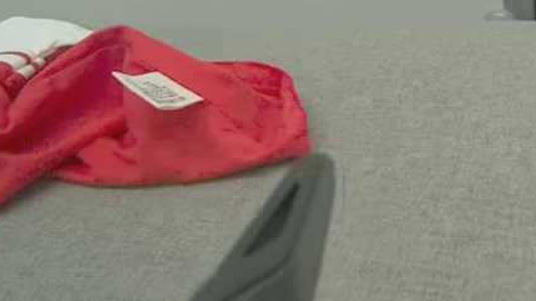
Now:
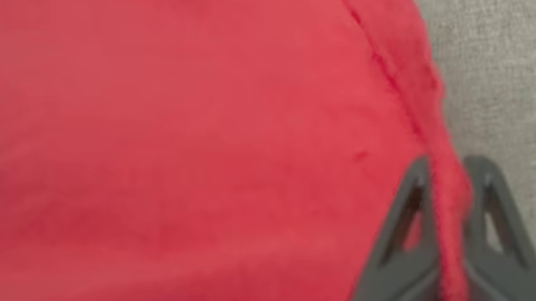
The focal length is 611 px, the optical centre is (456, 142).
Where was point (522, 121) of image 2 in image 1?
out of view
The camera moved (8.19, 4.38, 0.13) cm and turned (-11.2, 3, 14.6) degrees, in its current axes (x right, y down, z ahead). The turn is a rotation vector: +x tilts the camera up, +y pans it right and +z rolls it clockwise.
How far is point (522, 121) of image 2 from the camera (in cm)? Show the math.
Same point in image 1: out of view, so can't triangulate
Estimated depth ~ 15.5 cm
